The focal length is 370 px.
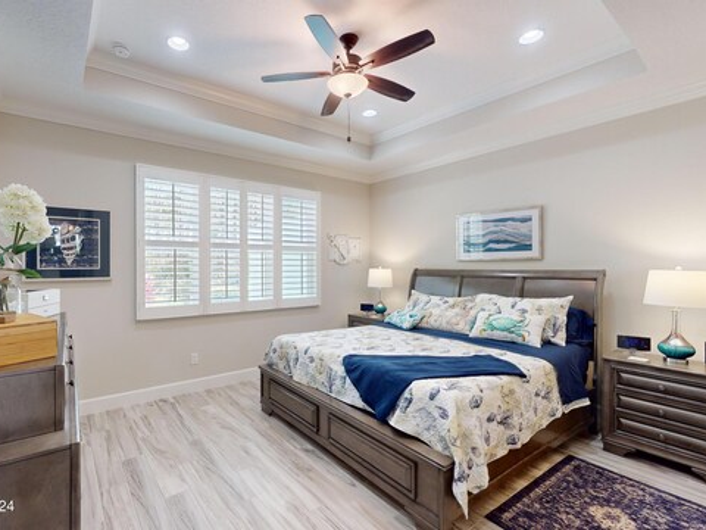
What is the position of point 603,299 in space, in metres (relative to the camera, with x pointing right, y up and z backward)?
(2.19, -0.31, -3.61)

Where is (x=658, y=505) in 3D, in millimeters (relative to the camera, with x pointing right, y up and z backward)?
(1752, -1403, -2401)

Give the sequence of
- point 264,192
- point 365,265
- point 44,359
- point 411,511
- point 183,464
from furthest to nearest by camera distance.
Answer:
point 365,265 → point 264,192 → point 183,464 → point 411,511 → point 44,359

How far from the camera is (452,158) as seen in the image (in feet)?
15.4

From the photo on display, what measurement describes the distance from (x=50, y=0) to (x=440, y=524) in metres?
3.43

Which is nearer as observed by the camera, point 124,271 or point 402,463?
point 402,463

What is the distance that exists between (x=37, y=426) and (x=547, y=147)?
14.5 ft

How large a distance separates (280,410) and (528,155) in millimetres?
3533

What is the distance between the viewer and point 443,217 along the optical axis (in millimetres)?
4823

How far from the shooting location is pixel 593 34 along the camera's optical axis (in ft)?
9.34

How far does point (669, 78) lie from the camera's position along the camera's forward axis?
304 centimetres

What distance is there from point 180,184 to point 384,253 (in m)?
2.99

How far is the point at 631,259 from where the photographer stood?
350 cm

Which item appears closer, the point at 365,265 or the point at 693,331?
the point at 693,331

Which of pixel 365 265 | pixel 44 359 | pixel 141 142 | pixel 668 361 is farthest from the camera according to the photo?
pixel 365 265

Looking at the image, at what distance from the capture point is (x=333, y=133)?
14.4ft

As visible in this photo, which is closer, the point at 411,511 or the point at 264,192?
the point at 411,511

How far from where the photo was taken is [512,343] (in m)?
3.33

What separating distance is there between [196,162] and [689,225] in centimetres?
445

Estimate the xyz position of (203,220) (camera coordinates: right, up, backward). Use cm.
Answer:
(-167, 50, -396)

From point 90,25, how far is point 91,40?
472 millimetres

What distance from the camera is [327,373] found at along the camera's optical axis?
2.79 meters

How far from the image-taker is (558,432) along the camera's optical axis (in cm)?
297
